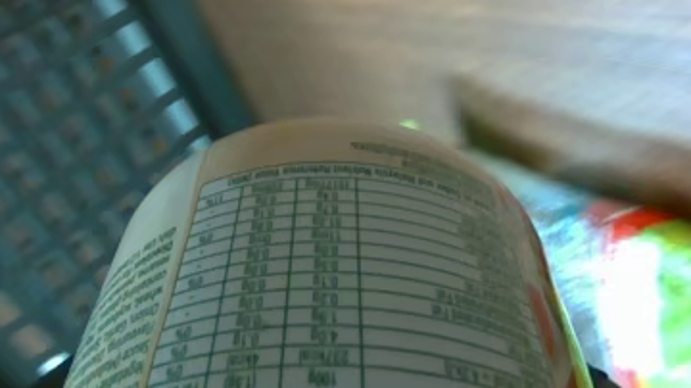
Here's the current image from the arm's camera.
Is point (511, 18) in front of point (329, 219), as seen from the camera? (Y/N)
=> N
Please tell me the depth of point (490, 91) as seen from the camera. (in cm) Tell me briefly.
=> Approximately 22.6 cm.
How much distance separates the camera from point (463, 175)? (in cm) Tell me briefly.
=> Looks like 9.0 cm.
How far would I have to move to get from point (463, 175) to point (599, 145) in a straight line? (in cm) Tell me briefly.
=> Estimated: 12.5 cm.
How far away does point (682, 241) sit from the point where this was shot? (in cm) Tell me briefly.
=> Roughly 16.7 cm.
Give me the range from the camera to point (492, 108). (in cm) Tell me briefly.
=> The camera is 23.2 cm from point (492, 108).
does point (599, 145) exceed 40 cm in distance from the camera
(Y/N)
=> N
Can you estimate how far point (492, 108) is from point (490, 91)? (in cm) Tell me briefly.
=> Around 0.8 cm.
